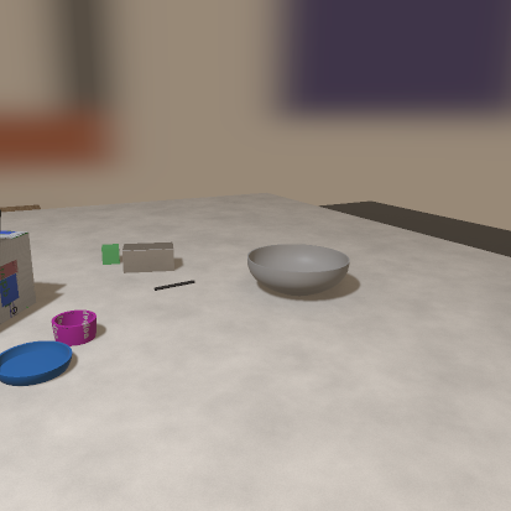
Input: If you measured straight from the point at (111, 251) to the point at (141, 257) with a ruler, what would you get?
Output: about 6 centimeters
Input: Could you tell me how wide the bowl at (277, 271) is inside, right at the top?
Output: about 11 centimeters
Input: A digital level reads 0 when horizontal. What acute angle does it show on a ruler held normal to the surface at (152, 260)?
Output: about 0 degrees
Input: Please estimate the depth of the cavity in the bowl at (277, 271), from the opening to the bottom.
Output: about 3 centimeters
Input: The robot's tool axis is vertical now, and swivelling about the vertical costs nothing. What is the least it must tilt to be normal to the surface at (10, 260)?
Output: about 90 degrees
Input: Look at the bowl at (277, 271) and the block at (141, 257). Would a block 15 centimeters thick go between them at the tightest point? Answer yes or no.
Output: no
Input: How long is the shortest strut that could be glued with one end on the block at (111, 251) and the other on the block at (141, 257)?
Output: about 1 centimeter
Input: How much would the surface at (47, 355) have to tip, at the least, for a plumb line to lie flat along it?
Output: about 88 degrees
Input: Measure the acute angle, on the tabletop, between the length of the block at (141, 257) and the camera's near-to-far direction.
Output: about 78 degrees
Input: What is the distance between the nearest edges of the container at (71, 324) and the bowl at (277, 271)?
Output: about 17 centimeters
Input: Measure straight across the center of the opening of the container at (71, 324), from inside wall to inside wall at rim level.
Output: about 3 centimeters
